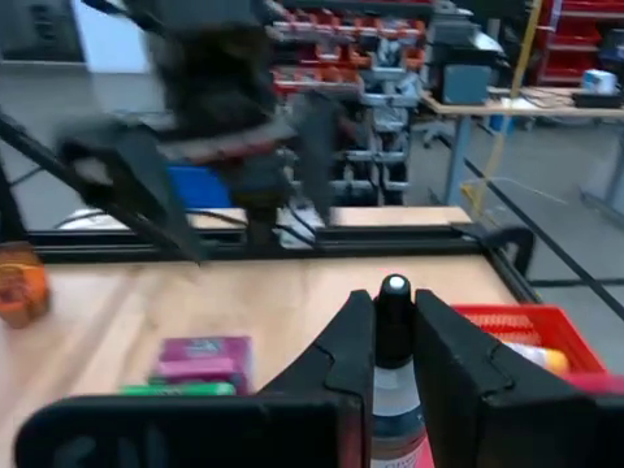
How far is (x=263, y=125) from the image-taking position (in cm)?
26.3

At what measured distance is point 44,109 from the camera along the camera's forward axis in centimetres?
411.9

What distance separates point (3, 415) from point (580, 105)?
251.0cm

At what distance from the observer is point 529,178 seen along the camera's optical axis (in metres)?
3.192

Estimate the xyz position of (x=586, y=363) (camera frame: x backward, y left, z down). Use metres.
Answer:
(-0.402, -0.278, 0.131)

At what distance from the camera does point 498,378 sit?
0.197 feet

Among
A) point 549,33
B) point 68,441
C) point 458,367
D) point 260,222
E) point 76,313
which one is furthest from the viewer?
point 549,33

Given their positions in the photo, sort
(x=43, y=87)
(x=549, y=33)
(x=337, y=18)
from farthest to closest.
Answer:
(x=43, y=87)
(x=549, y=33)
(x=337, y=18)

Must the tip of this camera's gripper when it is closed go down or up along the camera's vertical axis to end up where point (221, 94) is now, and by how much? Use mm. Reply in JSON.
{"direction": "up", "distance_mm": 101}

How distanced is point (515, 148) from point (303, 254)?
3835mm

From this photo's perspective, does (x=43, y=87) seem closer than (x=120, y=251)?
No

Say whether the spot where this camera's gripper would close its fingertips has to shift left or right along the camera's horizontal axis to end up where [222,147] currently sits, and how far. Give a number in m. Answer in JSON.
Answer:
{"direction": "left", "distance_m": 0.073}

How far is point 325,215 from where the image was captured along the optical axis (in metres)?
0.246

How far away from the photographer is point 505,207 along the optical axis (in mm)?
2726

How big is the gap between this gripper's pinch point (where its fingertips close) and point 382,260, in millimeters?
563

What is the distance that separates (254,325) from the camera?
53.5cm

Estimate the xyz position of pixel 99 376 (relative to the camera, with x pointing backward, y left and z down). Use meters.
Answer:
(-0.467, 0.225, 0.152)

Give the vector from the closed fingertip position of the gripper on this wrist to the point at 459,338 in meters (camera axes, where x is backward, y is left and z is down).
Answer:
(0.033, -0.007, 0.000)

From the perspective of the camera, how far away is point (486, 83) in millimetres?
1982

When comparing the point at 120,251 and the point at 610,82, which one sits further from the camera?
the point at 610,82

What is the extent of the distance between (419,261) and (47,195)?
110.34 inches

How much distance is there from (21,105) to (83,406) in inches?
203.35

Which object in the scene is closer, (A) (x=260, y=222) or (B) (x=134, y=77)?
(A) (x=260, y=222)

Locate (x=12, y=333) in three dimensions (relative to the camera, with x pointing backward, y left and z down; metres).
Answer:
(-0.529, 0.354, 0.118)

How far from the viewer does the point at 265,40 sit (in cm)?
23.7

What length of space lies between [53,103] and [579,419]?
513.0 cm

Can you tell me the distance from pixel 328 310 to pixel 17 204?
0.464 meters
